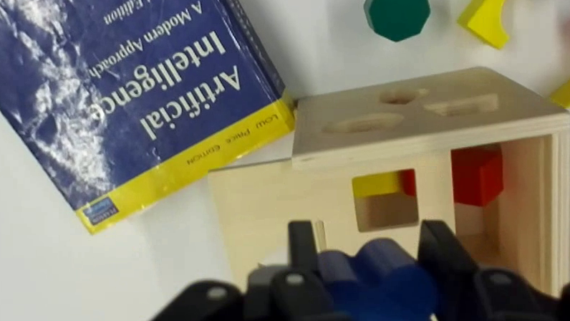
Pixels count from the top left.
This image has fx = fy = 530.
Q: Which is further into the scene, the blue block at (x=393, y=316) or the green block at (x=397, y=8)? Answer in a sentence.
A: Between the blue block at (x=393, y=316) and the green block at (x=397, y=8), the object deeper in the scene is the green block.
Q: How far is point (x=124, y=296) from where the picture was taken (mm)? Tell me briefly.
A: Point (x=124, y=296) lies at roughly 486 millimeters from the camera.
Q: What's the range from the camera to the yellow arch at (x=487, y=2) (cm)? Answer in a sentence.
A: The z-distance from the camera to the yellow arch at (x=487, y=2) is 35.7 centimeters.
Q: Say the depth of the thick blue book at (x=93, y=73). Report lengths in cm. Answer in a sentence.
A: The thick blue book at (x=93, y=73) lies at roughly 36.9 centimeters from the camera.
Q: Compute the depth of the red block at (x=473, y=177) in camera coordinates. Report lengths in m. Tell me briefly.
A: The red block at (x=473, y=177) sits 0.350 meters from the camera.
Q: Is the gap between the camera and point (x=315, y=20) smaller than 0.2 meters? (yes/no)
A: no
